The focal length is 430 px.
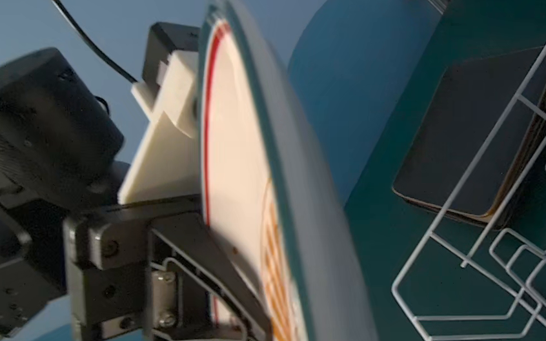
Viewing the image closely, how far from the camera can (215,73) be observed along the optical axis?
6.02 inches

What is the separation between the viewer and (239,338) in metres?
0.199

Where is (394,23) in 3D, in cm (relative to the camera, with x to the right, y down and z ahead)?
(24.3, -27.6, 83.9)

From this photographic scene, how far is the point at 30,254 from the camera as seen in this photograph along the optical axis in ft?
1.003

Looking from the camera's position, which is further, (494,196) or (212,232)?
(494,196)

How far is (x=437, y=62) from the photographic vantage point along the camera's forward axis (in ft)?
2.384

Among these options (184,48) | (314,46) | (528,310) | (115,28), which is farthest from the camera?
(314,46)

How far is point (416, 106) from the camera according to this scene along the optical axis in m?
0.727

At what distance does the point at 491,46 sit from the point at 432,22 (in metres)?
0.272

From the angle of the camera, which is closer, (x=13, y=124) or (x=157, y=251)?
(x=157, y=251)

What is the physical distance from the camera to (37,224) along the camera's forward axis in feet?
0.987

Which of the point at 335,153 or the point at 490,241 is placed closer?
the point at 490,241

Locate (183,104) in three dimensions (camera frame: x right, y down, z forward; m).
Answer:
(-0.033, -0.026, 0.197)

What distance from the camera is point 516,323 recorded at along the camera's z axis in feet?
1.202

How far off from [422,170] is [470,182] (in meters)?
0.101

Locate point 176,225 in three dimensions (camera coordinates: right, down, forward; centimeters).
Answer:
(-4.0, 2.4, 21.6)

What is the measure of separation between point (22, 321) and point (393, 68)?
2.342ft

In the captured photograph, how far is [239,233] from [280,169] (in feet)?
0.378

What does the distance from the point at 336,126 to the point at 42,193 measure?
0.625 metres

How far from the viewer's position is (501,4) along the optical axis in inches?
24.40

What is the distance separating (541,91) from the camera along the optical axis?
41.0 centimetres

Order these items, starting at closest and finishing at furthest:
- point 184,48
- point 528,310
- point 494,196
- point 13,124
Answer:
1. point 184,48
2. point 13,124
3. point 528,310
4. point 494,196

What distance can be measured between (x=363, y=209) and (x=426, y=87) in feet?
0.757
